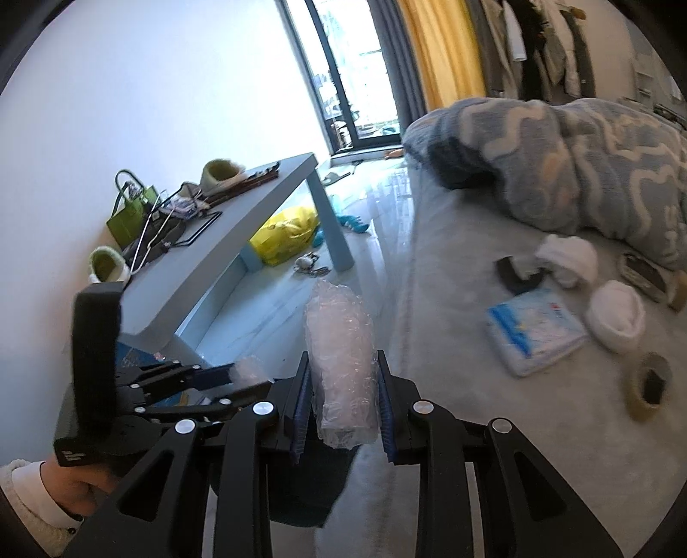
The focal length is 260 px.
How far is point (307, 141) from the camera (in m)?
1.782
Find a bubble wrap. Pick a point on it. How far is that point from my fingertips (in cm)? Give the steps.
Where the fingertips would meet: pixel (345, 362), depth ≈ 12.9 cm
Bubble wrap: pixel (342, 353), depth ≈ 10.2 cm
Forward = object depth - fingertip depth = 10.2 - 12.9 = -2.7 cm
Right of the fingertips ≈ -0.1 cm
Down from the fingertips ≈ -1.1 cm
Total distance = √(forward² + right² + down²) = √((-2.7)² + (-0.1)² + (-1.1)²) = 2.9 cm
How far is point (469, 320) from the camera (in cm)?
19.0
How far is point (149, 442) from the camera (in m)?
0.092
